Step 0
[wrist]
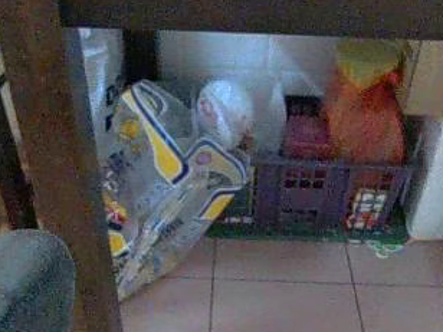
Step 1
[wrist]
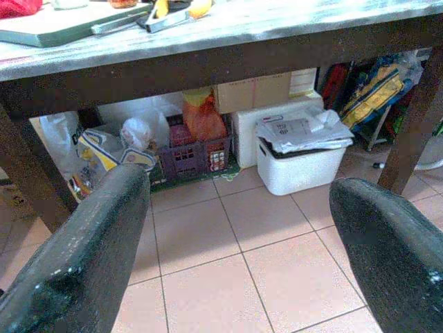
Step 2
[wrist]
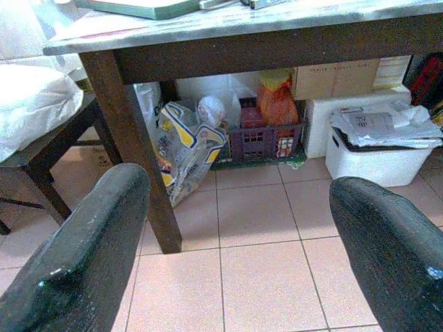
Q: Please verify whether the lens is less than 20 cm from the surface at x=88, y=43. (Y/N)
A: N
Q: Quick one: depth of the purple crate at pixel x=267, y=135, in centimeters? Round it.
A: 111 cm
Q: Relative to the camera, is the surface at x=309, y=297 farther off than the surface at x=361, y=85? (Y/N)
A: N
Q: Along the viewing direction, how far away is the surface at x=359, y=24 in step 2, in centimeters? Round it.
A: 47 cm
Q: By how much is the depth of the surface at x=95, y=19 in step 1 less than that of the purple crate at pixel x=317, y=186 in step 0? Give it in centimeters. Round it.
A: 60 cm
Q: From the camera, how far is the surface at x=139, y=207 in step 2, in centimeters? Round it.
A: 9 cm
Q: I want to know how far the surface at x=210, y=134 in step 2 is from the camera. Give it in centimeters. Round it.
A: 104 cm
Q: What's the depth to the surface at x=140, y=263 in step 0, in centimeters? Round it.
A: 95 cm
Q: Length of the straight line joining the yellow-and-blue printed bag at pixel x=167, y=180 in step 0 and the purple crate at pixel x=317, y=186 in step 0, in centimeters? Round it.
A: 32 cm
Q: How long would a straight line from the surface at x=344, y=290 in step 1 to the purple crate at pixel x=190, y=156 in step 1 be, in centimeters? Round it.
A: 69 cm
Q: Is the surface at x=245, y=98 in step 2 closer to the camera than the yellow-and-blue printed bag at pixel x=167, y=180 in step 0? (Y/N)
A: N
